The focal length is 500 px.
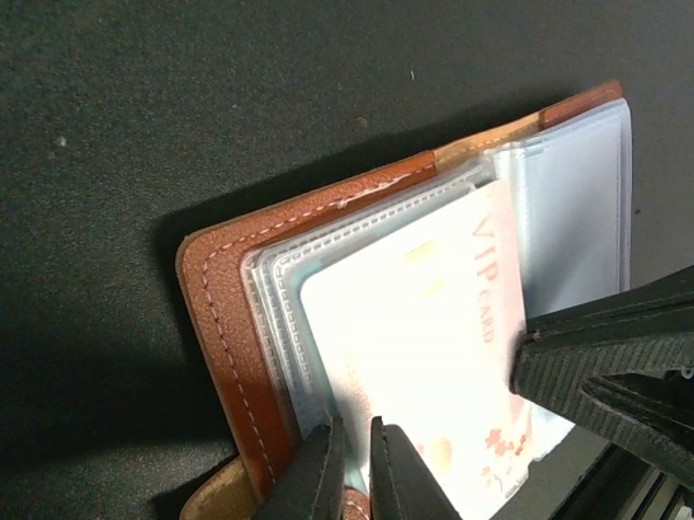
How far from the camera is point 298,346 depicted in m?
0.087

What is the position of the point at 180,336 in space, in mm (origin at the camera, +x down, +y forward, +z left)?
(13, 81, 27)

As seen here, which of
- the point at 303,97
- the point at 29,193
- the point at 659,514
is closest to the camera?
the point at 29,193

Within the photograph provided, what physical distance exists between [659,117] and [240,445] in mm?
224

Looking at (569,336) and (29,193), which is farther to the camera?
(569,336)

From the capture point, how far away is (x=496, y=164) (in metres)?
0.116

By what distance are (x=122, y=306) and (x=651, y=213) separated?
22.4cm

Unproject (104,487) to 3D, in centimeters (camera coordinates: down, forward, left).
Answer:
(3.5, 7.4, 3.7)

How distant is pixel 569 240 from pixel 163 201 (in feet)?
0.372

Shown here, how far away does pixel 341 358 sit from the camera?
9.1 cm

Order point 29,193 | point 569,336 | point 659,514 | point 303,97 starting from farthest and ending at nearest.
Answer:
point 659,514 > point 569,336 > point 303,97 > point 29,193

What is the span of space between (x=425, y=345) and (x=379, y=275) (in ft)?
0.068

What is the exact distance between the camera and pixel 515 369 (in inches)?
4.96

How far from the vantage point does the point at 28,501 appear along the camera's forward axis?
0.068 m

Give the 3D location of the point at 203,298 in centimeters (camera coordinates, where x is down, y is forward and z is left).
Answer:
(0.6, 7.9, 2.3)

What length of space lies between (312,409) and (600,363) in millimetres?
70

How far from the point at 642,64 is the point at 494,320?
0.493 feet

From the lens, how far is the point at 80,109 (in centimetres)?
7.0

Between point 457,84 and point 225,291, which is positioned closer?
point 225,291

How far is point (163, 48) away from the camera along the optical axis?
7.7cm

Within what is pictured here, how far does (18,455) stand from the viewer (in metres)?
0.067

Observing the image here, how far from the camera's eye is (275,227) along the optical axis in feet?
0.283

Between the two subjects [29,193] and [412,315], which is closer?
[29,193]
